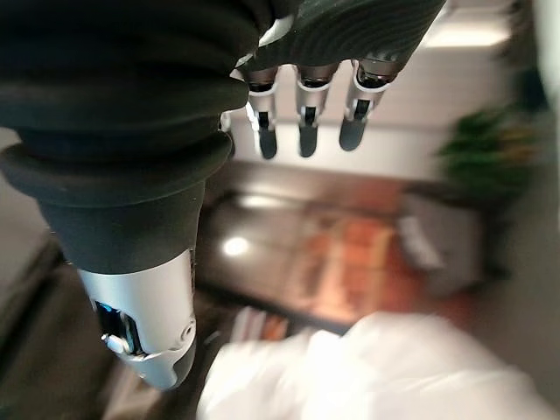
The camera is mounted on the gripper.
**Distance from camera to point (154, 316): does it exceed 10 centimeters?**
no

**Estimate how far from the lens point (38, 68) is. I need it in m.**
approx. 0.03 meters

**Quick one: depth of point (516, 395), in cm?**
approx. 12 centimeters

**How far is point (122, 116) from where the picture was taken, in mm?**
approx. 40 millimeters

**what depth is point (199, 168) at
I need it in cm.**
approx. 6 centimeters

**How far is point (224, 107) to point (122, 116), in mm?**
approx. 29 millimeters

